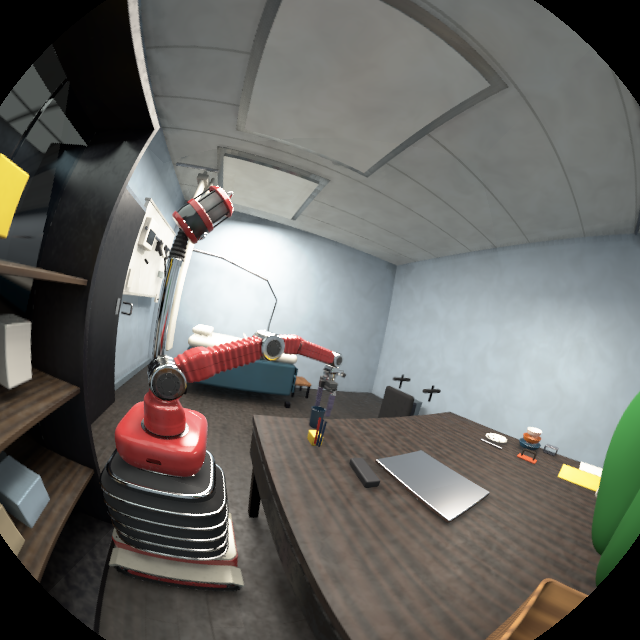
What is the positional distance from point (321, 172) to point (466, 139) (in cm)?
161.9

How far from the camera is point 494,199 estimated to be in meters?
1.79

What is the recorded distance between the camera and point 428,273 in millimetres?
4137

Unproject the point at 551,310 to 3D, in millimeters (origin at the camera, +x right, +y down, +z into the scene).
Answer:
(2894, -119, 1866)

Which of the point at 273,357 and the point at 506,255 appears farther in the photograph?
the point at 506,255

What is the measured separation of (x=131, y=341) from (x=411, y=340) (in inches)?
187.98

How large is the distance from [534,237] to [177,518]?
4.12 metres

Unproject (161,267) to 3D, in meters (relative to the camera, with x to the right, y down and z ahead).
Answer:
(-2.414, -0.800, 2.902)

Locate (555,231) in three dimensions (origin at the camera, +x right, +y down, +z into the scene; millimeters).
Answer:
(2940, -1105, 1662)

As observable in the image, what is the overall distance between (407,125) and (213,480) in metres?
2.43

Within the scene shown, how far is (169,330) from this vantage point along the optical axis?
2.33 meters

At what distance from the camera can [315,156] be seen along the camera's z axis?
2.02m

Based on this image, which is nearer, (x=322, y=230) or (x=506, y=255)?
(x=506, y=255)

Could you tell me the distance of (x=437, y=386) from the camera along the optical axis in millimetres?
3444

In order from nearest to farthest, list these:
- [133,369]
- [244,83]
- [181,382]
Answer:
[181,382] → [244,83] → [133,369]

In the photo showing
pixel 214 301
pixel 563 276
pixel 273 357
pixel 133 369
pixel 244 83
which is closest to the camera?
pixel 273 357

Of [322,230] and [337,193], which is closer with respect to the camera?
[337,193]

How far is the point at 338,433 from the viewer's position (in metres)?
1.11

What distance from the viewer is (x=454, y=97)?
83.8 cm

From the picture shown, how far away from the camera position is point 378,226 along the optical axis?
11.156 ft

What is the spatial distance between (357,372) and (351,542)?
179.66 inches

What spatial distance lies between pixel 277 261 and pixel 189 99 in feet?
10.18

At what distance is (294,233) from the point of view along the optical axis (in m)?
4.18
